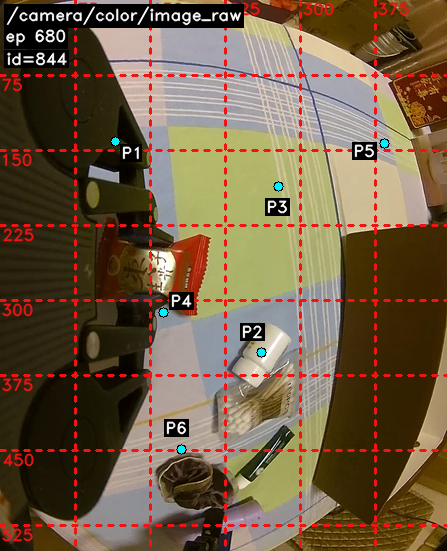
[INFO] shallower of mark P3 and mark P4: mark P4
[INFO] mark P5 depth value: 29.6 cm
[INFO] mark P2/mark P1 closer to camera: mark P1
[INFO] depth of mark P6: 17.4 cm
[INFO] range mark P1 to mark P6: 21.7 cm
